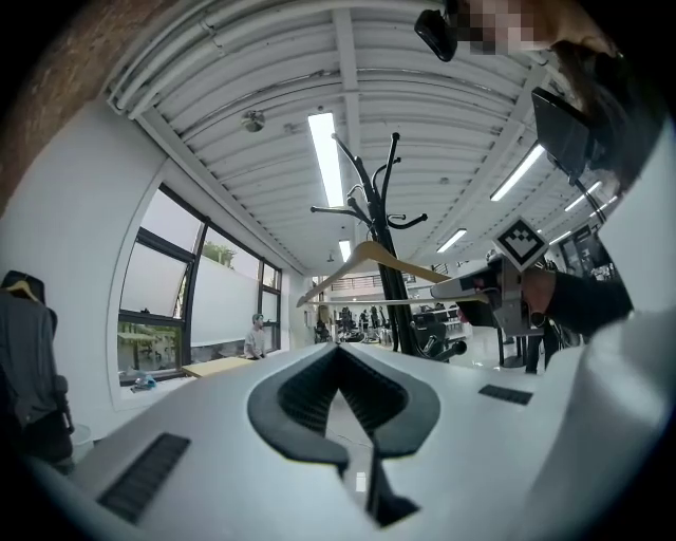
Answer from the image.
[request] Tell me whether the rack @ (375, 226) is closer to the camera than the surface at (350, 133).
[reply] Yes
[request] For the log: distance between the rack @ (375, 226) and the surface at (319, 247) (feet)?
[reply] About 12 ft
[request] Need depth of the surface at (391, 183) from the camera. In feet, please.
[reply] About 7 ft
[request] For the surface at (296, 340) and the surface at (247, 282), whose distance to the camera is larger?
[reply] The surface at (296, 340)
